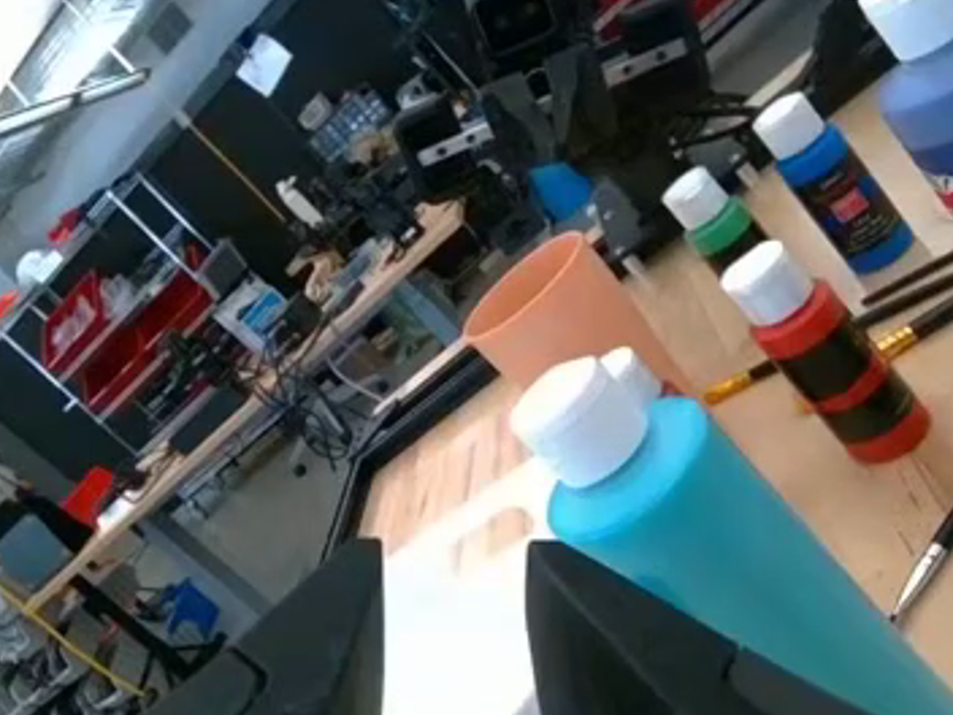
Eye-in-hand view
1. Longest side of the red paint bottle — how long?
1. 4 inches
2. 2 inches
1. 4 inches
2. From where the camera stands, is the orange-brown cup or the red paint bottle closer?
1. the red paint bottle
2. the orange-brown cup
1. the red paint bottle
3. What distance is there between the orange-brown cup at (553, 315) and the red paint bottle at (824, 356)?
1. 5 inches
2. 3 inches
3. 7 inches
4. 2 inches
1. 5 inches
